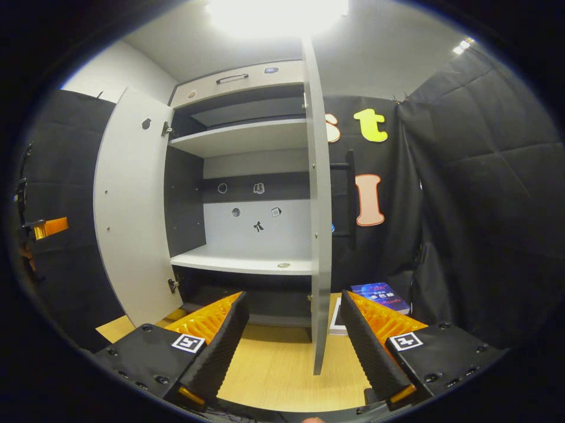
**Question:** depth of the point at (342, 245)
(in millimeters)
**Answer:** About 992 millimeters.

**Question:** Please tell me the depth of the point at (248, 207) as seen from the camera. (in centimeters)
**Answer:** About 75.6 centimeters.

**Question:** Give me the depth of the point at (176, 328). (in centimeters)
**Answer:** About 7.7 centimeters.

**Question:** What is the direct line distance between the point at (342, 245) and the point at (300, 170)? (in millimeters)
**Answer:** About 551 millimeters.

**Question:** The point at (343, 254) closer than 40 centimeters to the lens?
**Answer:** No.

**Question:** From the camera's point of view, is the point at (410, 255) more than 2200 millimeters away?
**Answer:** No.

